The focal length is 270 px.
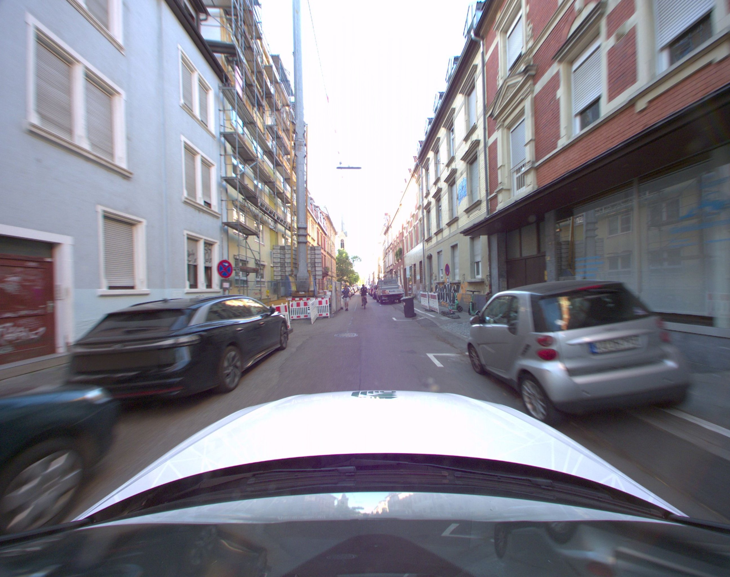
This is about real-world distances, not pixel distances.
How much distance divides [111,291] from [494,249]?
41.2ft

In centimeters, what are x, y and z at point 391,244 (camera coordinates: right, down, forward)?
(383, -744, 4874)

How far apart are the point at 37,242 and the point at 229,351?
5409 mm

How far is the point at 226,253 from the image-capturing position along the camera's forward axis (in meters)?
12.9

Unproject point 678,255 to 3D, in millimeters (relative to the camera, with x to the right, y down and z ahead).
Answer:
(5764, -579, 5100)

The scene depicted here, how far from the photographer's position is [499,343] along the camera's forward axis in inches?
152

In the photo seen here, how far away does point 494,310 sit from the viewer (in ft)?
13.7

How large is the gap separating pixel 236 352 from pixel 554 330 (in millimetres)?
4638

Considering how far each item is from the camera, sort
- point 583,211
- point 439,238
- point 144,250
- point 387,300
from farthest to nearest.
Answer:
1. point 387,300
2. point 439,238
3. point 144,250
4. point 583,211

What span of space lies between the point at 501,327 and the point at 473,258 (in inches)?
408

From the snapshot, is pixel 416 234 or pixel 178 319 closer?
pixel 178 319

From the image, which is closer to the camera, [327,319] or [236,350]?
[236,350]

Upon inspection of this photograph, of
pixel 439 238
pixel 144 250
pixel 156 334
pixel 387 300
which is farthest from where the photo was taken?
pixel 387 300

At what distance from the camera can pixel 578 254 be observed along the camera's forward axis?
293 inches

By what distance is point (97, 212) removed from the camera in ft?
22.3

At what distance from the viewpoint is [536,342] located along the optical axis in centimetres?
309

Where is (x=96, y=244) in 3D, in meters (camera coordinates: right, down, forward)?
(-6.80, -1.03, 6.78)

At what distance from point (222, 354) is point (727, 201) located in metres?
7.88

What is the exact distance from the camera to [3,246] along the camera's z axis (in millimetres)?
5218

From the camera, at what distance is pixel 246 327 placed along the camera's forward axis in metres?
5.09

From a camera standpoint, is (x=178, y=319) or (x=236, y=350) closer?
(x=178, y=319)

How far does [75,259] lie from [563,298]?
956 cm

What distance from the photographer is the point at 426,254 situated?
22854mm
